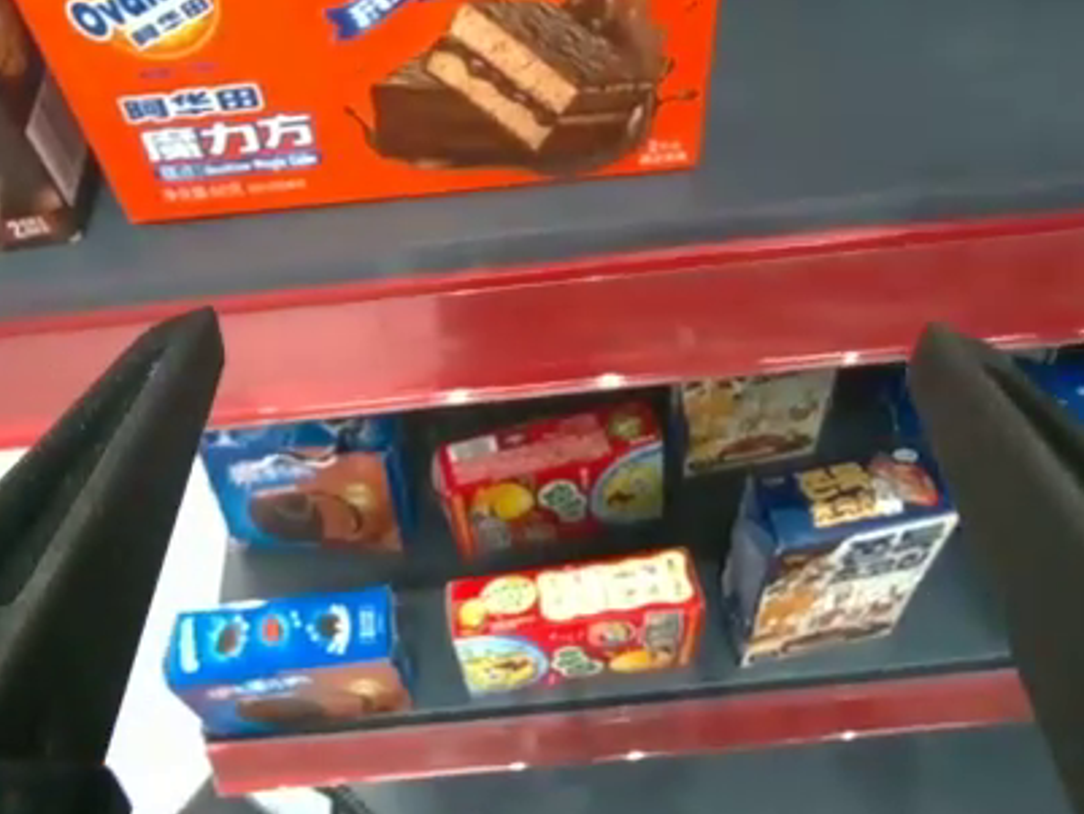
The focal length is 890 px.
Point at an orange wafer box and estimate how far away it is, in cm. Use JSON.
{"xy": [387, 36], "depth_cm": 21.6}
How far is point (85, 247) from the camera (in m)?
0.252
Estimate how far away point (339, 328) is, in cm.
24.5
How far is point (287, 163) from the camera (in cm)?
24.2
